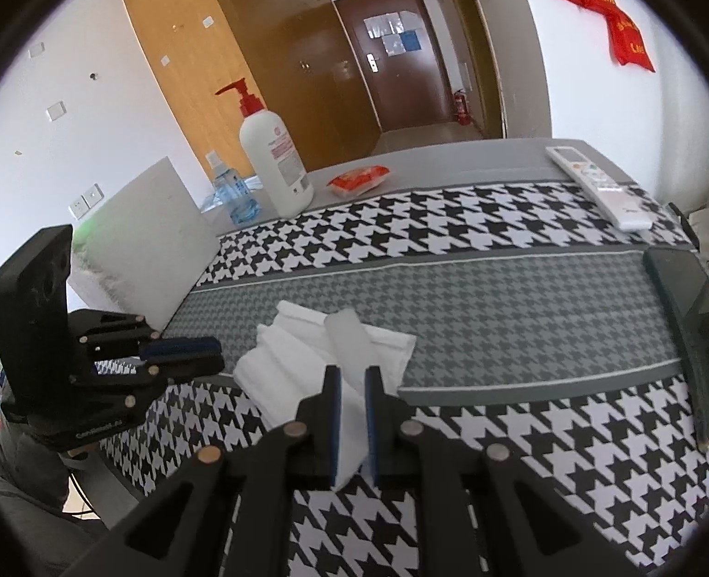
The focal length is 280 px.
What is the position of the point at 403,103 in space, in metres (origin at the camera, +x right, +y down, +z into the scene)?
(0.623, -2.379, 3.012)

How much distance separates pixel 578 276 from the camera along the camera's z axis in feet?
0.51

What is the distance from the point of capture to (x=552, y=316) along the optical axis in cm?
14.5

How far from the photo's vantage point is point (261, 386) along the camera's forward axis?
0.558 feet

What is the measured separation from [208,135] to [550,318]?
1.73 meters

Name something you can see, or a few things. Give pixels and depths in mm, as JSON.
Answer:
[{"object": "houndstooth table runner", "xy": [512, 310], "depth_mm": 160}]

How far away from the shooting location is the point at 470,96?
2367mm

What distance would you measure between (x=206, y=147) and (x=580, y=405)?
1809mm

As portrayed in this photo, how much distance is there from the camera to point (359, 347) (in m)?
0.17

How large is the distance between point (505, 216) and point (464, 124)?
3.47 metres

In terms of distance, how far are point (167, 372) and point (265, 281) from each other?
0.15 metres

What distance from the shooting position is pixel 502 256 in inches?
7.66

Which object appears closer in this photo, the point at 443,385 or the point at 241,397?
the point at 443,385

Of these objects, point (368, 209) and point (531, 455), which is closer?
point (531, 455)

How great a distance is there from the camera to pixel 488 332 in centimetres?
15.6

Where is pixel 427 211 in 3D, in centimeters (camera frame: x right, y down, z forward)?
(7.3, -7.7, 26.8)

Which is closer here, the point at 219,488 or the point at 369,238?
the point at 219,488

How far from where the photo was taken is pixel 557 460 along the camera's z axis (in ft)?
0.29
